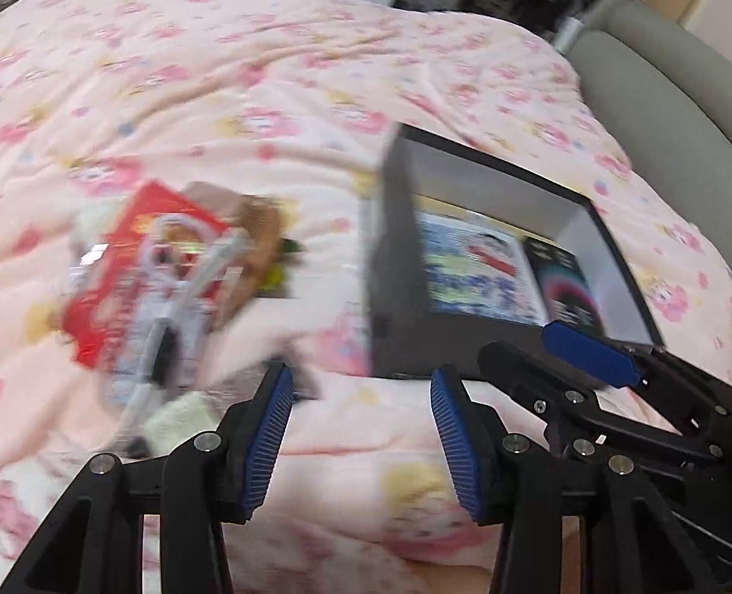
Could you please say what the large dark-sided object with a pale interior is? It is an open box.
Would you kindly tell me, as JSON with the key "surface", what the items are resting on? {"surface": "bed with patterned fabric"}
I'd like the distance from the camera to the black open box at (397, 248). Use cm. Approximately 28.2 cm.
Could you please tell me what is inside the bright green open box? The open box is black, not green; it holds flat printed packages.
i need the depth for the spot at (145, 260)
Use cm. Approximately 21.9 cm.
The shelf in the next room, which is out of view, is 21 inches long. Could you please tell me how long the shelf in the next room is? 21 inches
